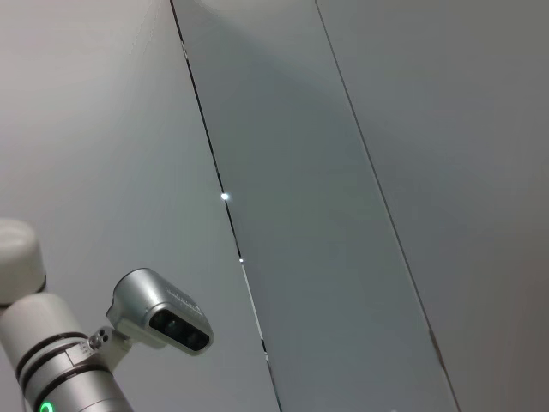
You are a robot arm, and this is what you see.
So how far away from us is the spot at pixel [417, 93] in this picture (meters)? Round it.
0.64
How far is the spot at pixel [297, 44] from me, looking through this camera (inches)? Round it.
33
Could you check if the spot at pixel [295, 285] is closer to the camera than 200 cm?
Yes.
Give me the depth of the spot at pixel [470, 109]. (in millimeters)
584
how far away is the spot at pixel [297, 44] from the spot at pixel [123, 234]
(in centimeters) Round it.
44
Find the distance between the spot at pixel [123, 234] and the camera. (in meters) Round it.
0.93
